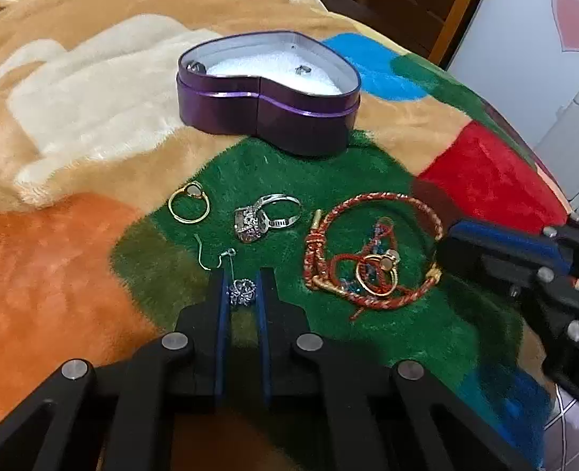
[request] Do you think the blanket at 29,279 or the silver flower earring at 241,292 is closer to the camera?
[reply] The blanket
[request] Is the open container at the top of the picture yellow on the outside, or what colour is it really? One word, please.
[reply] Purple
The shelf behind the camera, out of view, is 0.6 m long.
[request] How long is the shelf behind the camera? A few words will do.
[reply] 0.6 m long
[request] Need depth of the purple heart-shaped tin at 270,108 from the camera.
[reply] 149 mm
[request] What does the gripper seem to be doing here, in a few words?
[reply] Picking up small jewellery
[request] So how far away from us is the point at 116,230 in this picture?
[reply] 125 mm
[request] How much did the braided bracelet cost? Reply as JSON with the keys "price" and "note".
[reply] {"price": null, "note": "The price can't be told from the photo."}
